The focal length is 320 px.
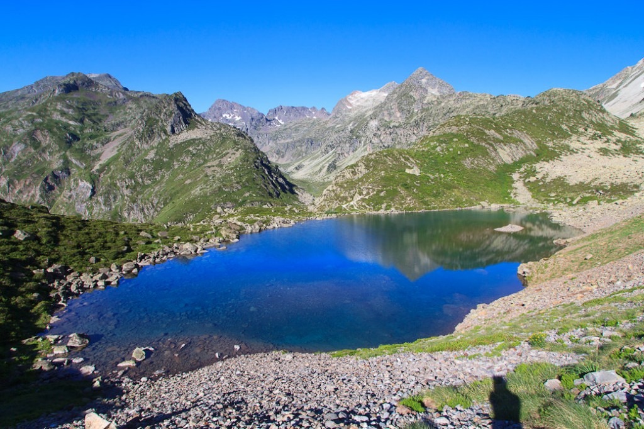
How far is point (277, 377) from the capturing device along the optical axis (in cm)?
3170

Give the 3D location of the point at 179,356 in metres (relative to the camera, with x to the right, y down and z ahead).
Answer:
(-18.02, 17.94, 40.38)

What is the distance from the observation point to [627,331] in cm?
2069

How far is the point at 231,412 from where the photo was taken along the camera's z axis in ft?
77.0

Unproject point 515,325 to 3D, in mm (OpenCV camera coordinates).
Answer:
(20285, 11643, 33469)

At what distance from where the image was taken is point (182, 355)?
40719 mm

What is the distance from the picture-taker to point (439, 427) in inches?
651

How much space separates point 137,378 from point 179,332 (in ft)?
39.7

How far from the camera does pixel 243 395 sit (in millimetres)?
27484

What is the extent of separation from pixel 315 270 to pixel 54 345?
161 feet

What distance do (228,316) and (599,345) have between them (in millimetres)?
46983

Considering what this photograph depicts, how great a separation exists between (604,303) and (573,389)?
2062 cm

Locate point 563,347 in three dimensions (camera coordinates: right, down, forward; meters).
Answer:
(16.83, 9.26, 22.20)

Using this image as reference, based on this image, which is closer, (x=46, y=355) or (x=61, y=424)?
(x=61, y=424)

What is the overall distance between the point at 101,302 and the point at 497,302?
70.2 metres

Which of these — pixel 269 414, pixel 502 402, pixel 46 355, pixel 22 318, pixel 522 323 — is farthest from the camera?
pixel 22 318

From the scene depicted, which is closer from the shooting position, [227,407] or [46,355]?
[227,407]

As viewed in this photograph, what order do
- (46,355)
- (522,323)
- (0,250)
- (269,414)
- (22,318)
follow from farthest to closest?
1. (0,250)
2. (22,318)
3. (46,355)
4. (522,323)
5. (269,414)

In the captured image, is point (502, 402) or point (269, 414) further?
point (269, 414)

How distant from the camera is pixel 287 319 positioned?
167ft

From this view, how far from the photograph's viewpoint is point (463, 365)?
84.2 feet

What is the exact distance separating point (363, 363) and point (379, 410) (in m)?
11.6

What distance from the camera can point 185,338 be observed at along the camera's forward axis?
45.4 m
